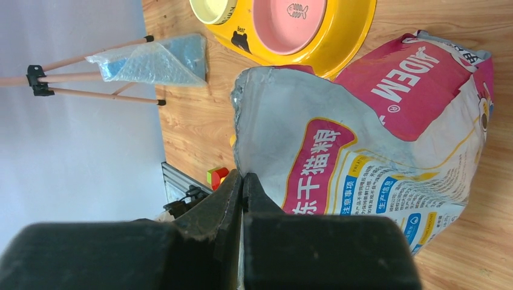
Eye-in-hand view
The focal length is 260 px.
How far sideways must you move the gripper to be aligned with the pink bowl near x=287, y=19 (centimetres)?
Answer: right by 5.6
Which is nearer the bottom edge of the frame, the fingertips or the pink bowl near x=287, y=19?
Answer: the fingertips
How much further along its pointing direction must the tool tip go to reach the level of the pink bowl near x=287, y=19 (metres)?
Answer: 0.313
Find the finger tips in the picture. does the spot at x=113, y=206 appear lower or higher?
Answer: lower
